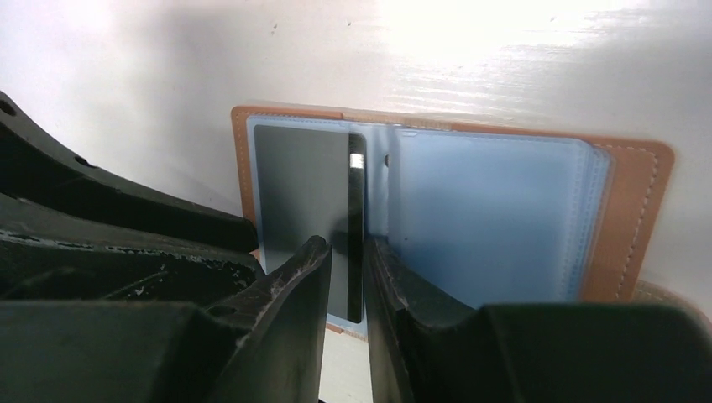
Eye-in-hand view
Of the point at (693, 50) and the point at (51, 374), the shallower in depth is the point at (51, 374).
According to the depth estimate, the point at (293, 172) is 161 millimetres from the camera.
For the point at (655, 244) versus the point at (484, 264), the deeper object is the point at (484, 264).
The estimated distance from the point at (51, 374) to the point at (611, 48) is 126 millimetres.
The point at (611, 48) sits 95 millimetres from the camera.
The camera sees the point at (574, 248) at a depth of 111 millimetres.
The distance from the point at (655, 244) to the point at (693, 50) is 51 millimetres.
